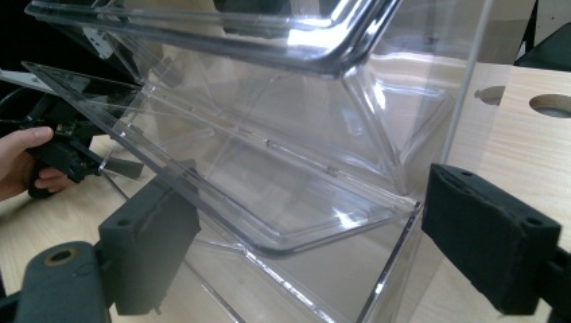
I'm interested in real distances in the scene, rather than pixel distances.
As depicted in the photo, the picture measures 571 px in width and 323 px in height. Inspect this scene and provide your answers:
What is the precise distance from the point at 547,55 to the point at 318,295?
1.058 m

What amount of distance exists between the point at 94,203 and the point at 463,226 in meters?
0.404

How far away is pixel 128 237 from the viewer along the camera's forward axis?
0.064 m

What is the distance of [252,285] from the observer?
24.3 cm

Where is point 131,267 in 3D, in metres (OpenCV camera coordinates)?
(-0.035, 0.024, 0.066)

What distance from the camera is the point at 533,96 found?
0.357m

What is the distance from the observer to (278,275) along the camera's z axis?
245mm

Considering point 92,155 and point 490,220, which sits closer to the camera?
point 490,220

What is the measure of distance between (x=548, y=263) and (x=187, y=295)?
0.812 feet

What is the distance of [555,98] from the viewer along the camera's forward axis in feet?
1.166

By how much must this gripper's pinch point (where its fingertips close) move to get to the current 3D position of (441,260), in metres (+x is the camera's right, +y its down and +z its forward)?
(0.112, 0.068, 0.112)

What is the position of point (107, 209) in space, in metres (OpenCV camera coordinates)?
(-0.213, 0.057, 0.350)

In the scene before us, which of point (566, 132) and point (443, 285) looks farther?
point (566, 132)

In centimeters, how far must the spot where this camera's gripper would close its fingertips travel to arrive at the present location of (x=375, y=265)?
15.8

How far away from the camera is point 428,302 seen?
20.7 centimetres

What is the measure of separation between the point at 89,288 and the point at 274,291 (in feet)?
0.664

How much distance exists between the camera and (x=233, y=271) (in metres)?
0.256

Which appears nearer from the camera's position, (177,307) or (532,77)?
(177,307)

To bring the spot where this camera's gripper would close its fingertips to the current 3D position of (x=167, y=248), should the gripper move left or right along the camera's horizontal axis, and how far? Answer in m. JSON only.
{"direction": "left", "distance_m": 0.040}

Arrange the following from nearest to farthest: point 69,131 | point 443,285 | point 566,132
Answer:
point 443,285, point 566,132, point 69,131

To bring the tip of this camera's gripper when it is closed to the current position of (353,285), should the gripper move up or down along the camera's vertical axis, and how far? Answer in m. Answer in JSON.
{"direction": "down", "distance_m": 0.088}

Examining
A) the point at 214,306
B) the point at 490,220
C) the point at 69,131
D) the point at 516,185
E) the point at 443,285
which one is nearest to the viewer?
the point at 490,220

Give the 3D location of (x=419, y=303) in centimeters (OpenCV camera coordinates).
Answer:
(9.7, 10.1, 20.8)

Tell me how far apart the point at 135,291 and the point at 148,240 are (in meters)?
0.012

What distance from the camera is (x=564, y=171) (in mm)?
267

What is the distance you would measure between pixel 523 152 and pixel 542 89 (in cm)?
13.6

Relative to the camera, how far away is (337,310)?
0.216 m
